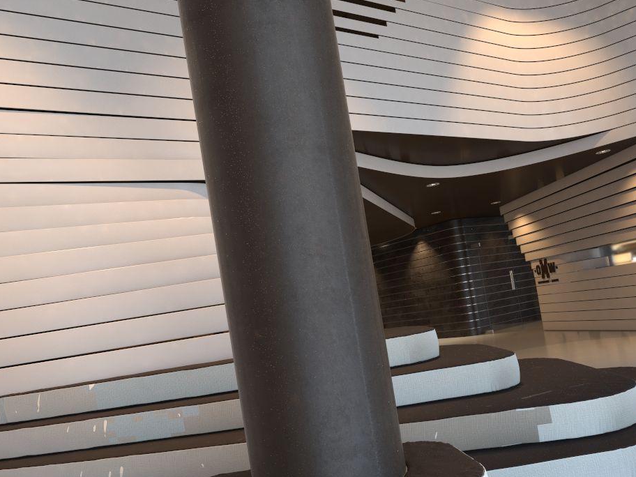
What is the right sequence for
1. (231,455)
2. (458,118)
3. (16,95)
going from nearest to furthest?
1. (231,455)
2. (16,95)
3. (458,118)

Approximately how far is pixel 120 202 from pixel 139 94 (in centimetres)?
99

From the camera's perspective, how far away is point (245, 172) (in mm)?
1376

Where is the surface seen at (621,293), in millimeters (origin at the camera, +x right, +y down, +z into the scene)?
(4949, 908, 10036)

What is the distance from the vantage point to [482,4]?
26.8ft

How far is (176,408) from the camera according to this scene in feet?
10.7

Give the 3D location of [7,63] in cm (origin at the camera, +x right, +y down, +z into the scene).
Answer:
(-221, -124, 451)

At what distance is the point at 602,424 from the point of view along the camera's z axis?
2.65 m

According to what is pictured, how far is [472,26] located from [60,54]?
5161 mm

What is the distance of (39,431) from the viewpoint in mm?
3364

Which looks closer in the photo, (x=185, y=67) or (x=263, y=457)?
(x=263, y=457)

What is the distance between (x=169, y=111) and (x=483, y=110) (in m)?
4.24

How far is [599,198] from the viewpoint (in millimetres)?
9940

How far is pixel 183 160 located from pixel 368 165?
115 inches

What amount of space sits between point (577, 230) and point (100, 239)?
885 cm

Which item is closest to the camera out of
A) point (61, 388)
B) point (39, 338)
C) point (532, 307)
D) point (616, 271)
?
point (61, 388)

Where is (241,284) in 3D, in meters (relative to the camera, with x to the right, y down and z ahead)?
(-0.17, 0.10, 1.38)

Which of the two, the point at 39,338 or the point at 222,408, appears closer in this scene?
the point at 222,408

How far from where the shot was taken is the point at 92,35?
494cm

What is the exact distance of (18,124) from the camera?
4.48m

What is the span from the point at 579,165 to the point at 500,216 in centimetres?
385

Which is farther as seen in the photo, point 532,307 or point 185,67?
point 532,307

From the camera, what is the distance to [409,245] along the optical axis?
15240 millimetres
